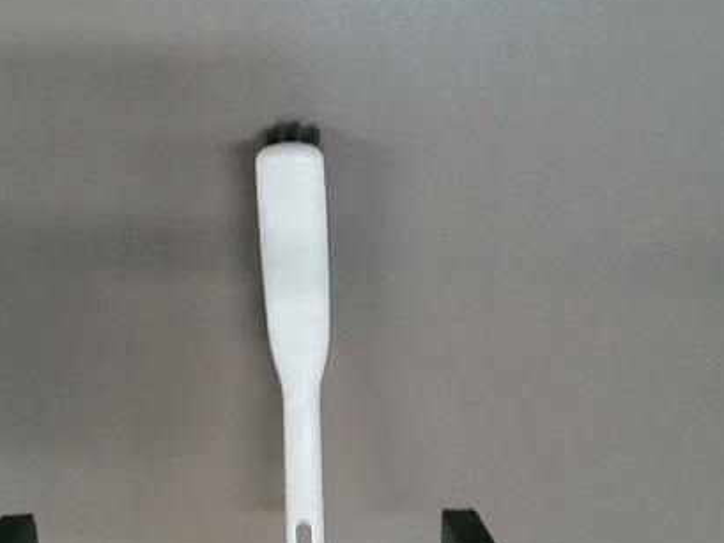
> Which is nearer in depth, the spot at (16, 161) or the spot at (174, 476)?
The spot at (16, 161).
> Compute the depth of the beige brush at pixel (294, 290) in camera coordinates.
40.1 centimeters.
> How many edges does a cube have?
Twelve
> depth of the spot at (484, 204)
44.3 centimeters.
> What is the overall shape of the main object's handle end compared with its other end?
Narrower and slimmer
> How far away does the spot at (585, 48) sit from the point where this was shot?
41.6 centimeters.
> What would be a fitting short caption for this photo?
A white brush on a grey surface
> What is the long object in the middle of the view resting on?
It is lying on a plain grey surface.
